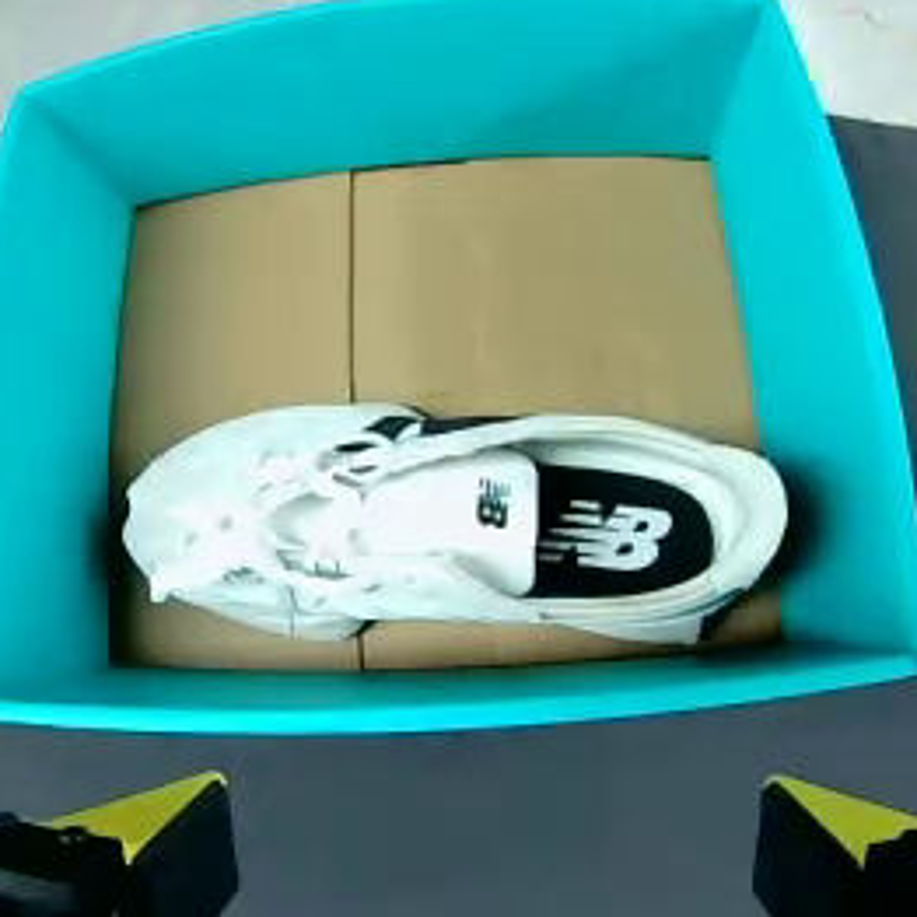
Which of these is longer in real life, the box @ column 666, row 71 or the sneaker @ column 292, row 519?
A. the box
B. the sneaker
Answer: A.
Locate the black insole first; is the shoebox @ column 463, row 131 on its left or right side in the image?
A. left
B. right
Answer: A.
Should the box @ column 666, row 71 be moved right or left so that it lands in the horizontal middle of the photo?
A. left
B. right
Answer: A.
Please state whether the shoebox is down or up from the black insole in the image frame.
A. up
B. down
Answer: A.
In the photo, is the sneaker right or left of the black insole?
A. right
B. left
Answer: B.
